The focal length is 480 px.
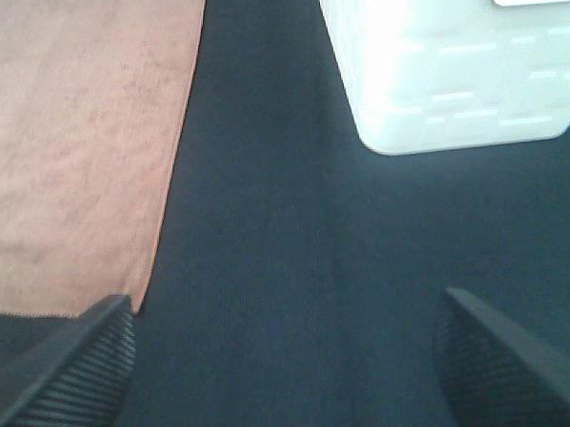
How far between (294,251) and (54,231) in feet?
0.681

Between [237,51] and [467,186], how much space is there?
294 millimetres

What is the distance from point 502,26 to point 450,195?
0.483ft

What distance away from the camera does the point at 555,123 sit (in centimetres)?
45.6

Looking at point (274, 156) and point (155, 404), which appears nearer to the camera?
point (155, 404)

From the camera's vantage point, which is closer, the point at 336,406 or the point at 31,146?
the point at 336,406

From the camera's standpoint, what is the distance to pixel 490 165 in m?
0.456

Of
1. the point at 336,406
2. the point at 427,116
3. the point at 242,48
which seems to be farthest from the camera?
the point at 242,48

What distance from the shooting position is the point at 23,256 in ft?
1.316

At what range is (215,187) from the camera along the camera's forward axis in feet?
1.446

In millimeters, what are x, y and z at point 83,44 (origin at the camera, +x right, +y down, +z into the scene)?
(-232, -195, 551)

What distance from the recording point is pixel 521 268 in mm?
397

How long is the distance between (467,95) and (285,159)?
170 mm

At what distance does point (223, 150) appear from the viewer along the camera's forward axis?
465 mm

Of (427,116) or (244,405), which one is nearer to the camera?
(244,405)

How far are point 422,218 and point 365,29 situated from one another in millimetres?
167

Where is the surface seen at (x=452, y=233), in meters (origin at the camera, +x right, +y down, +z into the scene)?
(0.144, 0.017, 0.415)

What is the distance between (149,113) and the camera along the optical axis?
19.36 inches

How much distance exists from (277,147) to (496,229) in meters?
0.211

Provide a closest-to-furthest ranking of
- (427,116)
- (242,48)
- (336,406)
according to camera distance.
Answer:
1. (336,406)
2. (427,116)
3. (242,48)

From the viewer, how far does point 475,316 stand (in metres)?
0.101

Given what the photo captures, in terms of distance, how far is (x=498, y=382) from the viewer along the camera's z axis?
0.092 metres

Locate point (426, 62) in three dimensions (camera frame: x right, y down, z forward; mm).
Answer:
(110, -117, 372)
